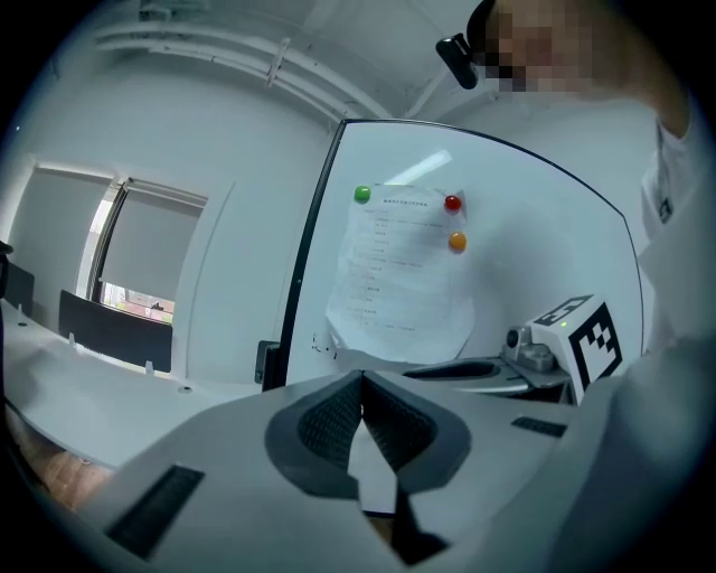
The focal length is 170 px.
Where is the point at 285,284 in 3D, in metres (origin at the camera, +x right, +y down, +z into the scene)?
(-0.432, -0.007, 0.950)

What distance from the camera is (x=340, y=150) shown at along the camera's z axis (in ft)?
1.06

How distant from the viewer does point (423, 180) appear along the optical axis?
0.28 meters

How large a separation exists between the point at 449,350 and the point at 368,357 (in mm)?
112

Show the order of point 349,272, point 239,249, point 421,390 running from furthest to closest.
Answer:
point 239,249 > point 349,272 > point 421,390

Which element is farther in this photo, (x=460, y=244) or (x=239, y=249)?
(x=239, y=249)

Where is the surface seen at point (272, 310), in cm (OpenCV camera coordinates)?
(-49.1, 13.9, 89.2)

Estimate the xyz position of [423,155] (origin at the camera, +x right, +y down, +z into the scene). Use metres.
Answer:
(0.138, -0.281, 0.295)

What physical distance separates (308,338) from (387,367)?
0.13 meters

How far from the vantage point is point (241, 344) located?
30.42 inches

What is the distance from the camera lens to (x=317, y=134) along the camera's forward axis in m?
1.14

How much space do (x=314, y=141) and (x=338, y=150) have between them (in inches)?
48.60

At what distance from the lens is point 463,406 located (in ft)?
0.17

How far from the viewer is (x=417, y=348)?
0.683ft

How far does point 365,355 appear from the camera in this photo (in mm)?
236

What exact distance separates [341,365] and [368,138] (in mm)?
478

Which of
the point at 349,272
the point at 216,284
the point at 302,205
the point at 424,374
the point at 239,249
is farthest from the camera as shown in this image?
the point at 302,205

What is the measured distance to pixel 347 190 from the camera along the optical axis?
0.29 metres

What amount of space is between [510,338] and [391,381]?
13.6cm

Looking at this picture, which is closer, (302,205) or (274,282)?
(274,282)

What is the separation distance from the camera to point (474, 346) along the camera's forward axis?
0.709 ft

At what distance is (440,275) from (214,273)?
100.7cm
